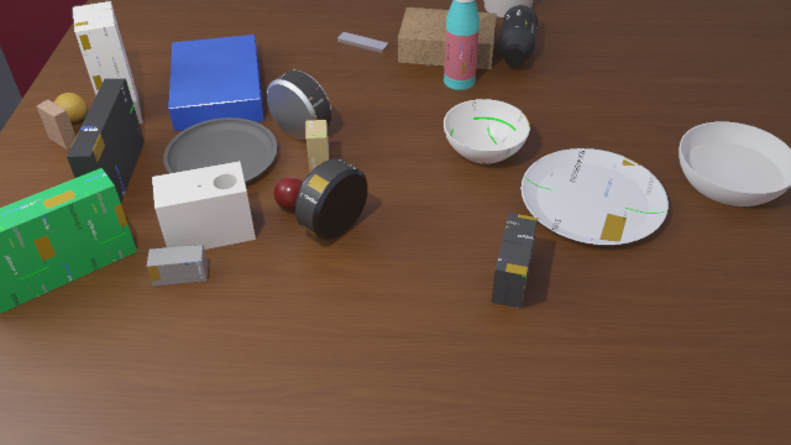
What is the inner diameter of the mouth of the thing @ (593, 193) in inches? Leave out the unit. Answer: 6
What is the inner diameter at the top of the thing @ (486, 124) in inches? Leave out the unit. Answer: 4
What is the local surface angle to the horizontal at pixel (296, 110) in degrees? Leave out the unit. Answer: 90
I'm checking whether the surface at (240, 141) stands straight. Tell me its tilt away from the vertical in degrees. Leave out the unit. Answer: 90
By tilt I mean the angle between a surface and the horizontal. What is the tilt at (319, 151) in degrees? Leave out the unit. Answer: 90
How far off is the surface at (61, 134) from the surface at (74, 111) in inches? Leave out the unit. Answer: 2
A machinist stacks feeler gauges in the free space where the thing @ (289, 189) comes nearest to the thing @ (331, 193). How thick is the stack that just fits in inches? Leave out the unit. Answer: 1
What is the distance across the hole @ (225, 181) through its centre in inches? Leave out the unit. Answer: 1
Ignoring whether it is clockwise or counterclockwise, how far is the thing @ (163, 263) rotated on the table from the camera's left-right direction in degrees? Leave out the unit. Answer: 7
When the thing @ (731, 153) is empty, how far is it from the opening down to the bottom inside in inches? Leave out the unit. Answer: 1
